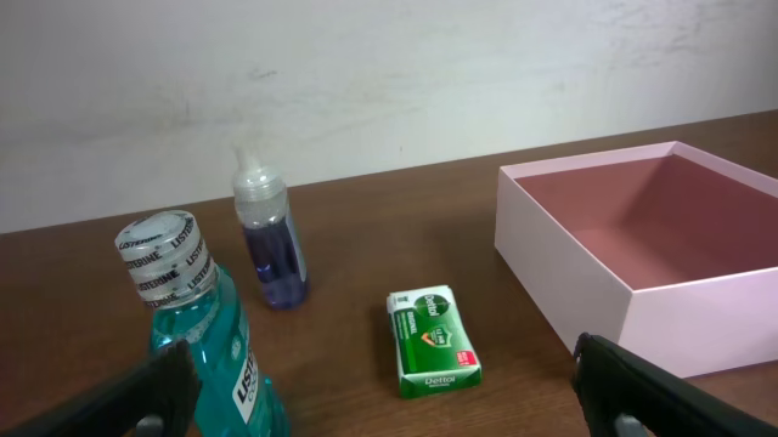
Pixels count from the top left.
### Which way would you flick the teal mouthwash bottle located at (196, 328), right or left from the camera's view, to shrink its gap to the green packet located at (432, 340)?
right

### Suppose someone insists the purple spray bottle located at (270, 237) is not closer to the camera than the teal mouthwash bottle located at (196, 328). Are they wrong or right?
right

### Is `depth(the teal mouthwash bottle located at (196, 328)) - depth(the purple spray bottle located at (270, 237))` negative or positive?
negative

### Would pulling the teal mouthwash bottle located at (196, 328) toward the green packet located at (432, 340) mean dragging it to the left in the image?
no

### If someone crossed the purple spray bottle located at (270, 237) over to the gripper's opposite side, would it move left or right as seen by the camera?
right

